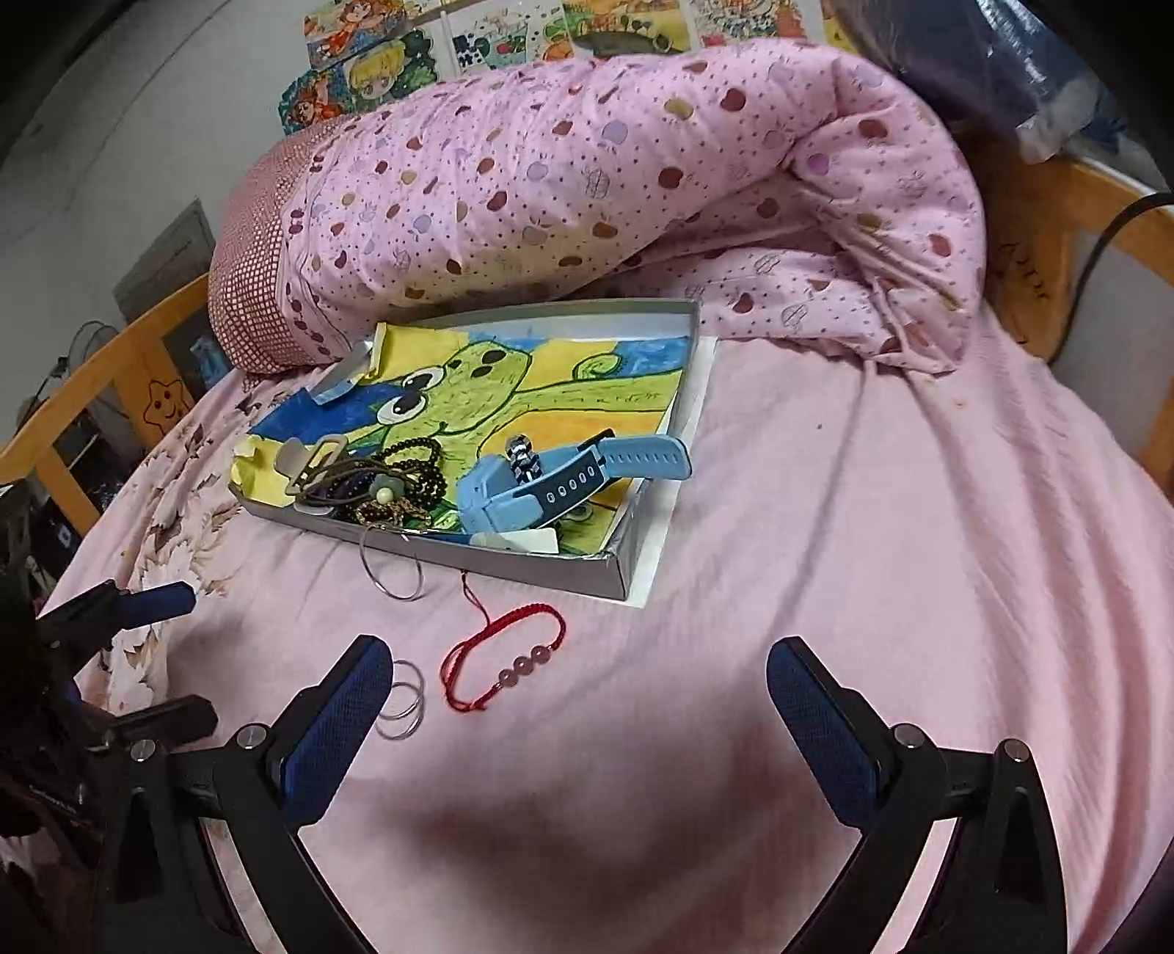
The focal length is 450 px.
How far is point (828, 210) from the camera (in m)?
0.24
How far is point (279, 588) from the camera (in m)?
0.25
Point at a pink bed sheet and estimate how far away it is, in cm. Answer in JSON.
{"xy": [960, 538], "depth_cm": 15.6}
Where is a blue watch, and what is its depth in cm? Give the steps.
Location: (491, 498)
Endpoints: (456, 502), (687, 456)
Size in pixels = √((687 − 456)² + (502 − 456)²) = 236 px
Real size ≈ 10.3 cm
Depth = focal length × real size ÷ size in pixels = 450 × 10.3 ÷ 236 = 19.6 cm
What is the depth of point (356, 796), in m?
0.15
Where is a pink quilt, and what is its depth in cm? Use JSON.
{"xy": [776, 183], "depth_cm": 26.9}
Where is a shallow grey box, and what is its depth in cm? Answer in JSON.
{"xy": [601, 574], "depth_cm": 18.7}
